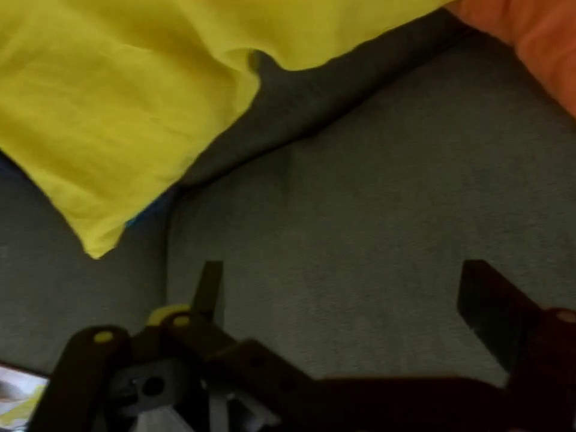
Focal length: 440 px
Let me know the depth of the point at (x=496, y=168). 0.40 m
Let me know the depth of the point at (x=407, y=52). 0.49 m
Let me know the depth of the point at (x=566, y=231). 0.36 m
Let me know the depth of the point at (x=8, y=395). 0.50 m
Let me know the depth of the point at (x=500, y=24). 0.37 m
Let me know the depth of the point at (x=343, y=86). 0.52 m
